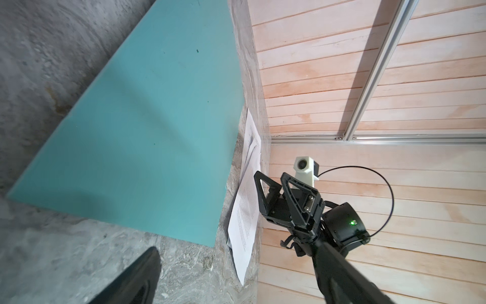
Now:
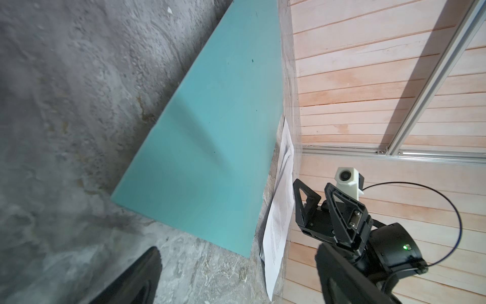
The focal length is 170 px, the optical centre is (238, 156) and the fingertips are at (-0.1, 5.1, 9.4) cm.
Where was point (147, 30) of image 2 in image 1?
[53, 14]
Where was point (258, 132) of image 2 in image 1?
[213, 123]
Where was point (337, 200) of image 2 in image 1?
[293, 187]
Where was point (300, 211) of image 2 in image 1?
[262, 201]
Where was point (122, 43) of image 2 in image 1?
[16, 26]
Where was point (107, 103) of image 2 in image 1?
[1, 93]
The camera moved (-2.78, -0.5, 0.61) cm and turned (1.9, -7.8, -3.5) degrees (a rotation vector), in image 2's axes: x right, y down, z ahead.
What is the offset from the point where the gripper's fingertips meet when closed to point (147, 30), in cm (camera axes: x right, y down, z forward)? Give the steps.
In image 1: (53, 14)
Lens distortion: small
With the camera's turn undone = (53, 14) rotated by (-1.9, 7.8, 3.5) degrees = (108, 30)
Parallax in x = 108 - 147 = -39 px
Pixels from centre = 108 - 238 = -130 px
Depth = (focal length · move right - pixels from centre · move ahead) / parallax = (170 · (-2.78) - (-130) · 0.61) / (-39) = (-472.6 - (-79.3)) / (-39) = -393.3 / (-39) = 10.1 cm
Right of the camera ≈ -5.4 cm
Down from the camera ≈ -7.0 cm
From the fingertips = (right, down, depth) - fingertips = (-5.4, -7.0, 10.1) - (-0.1, 5.1, 9.4) = (-5.3, -12.1, 0.7) cm
Would closing now pinch that exact spot? no
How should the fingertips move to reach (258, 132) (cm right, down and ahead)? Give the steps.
In image 1: (213, 123)
Lens distortion: small
With the camera's turn undone = (213, 123) rotated by (-1.9, 7.8, 3.5) degrees = (238, 128)
Parallax in x = 238 - 258 = -20 px
Pixels from centre = 238 - 238 = 0 px
Depth = (focal length · move right - pixels from centre · move ahead) / parallax = (170 · (-2.78) - 0 · 0.61) / (-20) = (-472.6 - 0) / (-20) = -472.6 / (-20) = 23.6 cm
Right of the camera ≈ 2.8 cm
Down from the camera ≈ -3.1 cm
From the fingertips = (right, down, depth) - fingertips = (2.8, -3.1, 23.6) - (-0.1, 5.1, 9.4) = (2.9, -8.2, 14.2) cm
Would closing now pinch that exact spot? no
